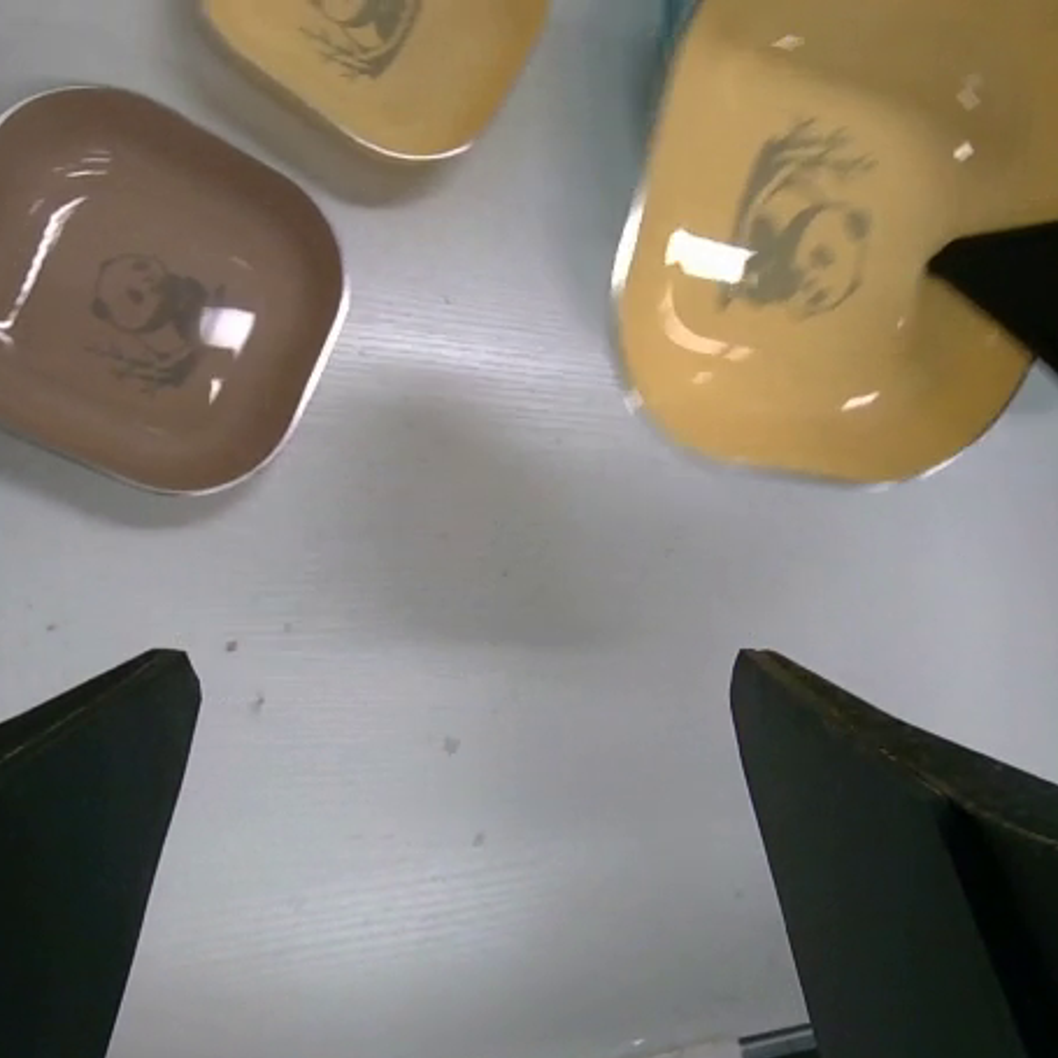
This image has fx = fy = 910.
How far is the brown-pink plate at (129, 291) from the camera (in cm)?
36.8
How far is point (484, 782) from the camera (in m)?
0.421
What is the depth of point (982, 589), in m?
0.541
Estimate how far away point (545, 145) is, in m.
0.449
